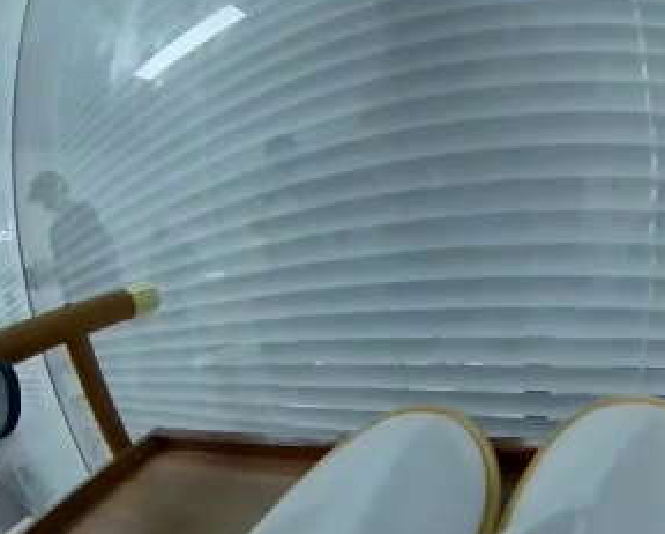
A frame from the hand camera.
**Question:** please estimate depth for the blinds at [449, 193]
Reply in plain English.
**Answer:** The camera is 24.7 cm from the blinds at [449, 193].

